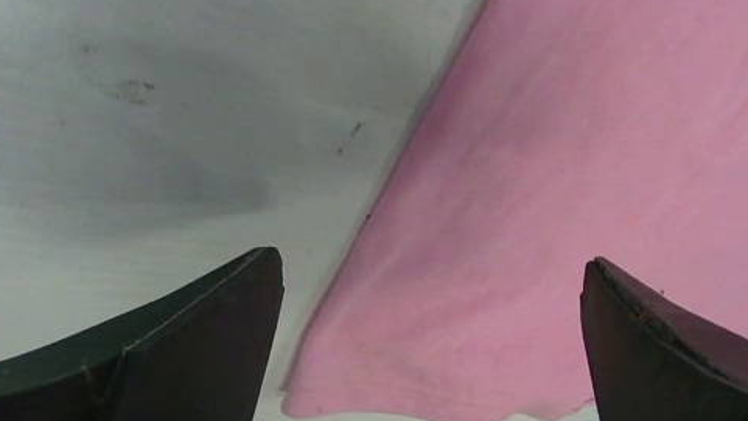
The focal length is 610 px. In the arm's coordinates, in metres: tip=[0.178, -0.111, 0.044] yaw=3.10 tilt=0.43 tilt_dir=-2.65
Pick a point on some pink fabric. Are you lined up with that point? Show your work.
Pink fabric: at (695, 92)
Going straight down, the gripper lands at: (389, 187)
Offset right in the picture ≈ 0.103 m
Offset up in the picture ≈ 0.011 m
Picture right, in the arm's axes = (cos(yaw), sin(yaw)) = (cos(3.10), sin(3.10)) = (-0.999, 0.042)
Picture up, in the arm's axes = (-sin(yaw), cos(yaw)) = (-0.042, -0.999)
Move = offset right * picture right + offset up * picture up = 0.103 * (-0.999, 0.042) + 0.011 * (-0.042, -0.999) = (-0.103, -0.007) m
New position = tip + move = (0.178, -0.111) + (-0.103, -0.007) = (0.075, -0.118) m
Length of the move = sqrt((-0.103)^2 + (-0.007)^2) = 0.103 m
Lined up (within 0.02 m)? 0.103 >= 0.02, so no
